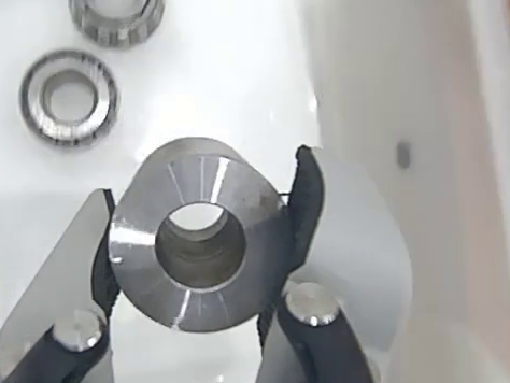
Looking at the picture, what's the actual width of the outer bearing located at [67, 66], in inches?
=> About 1.5 in across.
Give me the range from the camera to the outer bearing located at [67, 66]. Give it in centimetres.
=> Roughly 19.7 cm.
